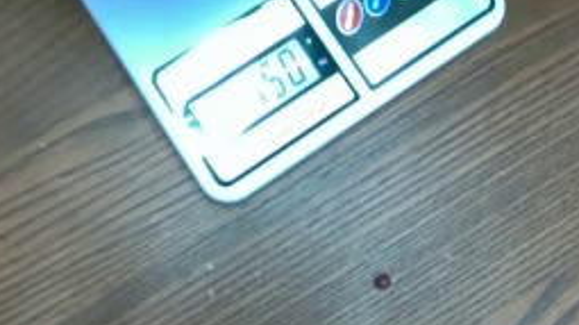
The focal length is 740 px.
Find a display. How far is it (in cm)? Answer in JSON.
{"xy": [275, 80], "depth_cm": 30.5}
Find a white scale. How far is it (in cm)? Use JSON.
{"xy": [275, 35], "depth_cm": 30.8}
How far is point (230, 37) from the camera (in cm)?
30.6
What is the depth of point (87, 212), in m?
0.307
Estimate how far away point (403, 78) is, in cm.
30.9
